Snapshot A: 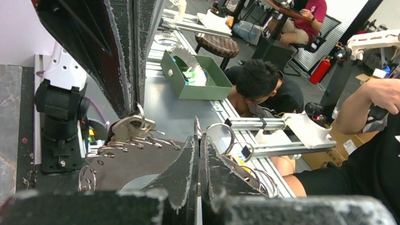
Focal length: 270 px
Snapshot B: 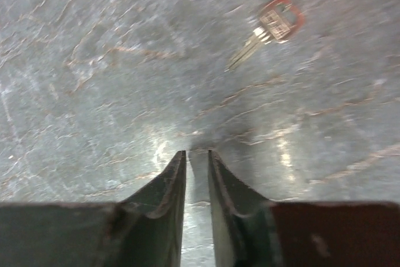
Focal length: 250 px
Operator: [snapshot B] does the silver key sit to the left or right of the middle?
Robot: Right.
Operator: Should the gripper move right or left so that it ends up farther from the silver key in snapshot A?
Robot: Right.
